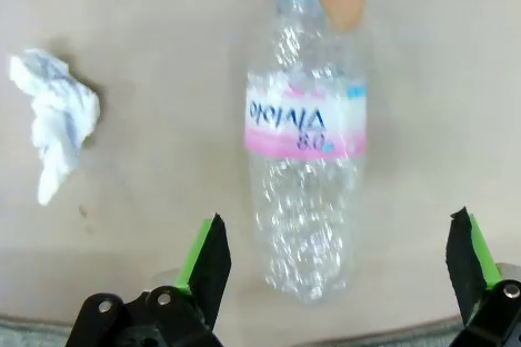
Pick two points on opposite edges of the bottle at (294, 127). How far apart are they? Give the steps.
Actual size: about 5.5 cm
Opposite edges: (244, 125), (365, 130)
Size in pixels = sqrt((365 - 244)^2 + (130 - 125)^2) = 121 px
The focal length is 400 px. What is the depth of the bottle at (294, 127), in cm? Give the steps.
Depth = focal length * actual size / size in pixels = 400 * 5.5 / 121 = 18.2 cm
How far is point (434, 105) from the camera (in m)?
0.224
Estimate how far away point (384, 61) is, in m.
0.217
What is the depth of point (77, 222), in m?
0.226
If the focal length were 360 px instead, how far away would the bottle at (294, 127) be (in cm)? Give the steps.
Depth = focal length * actual size / size in pixels = 360 * 5.5 / 121 = 16.4 cm
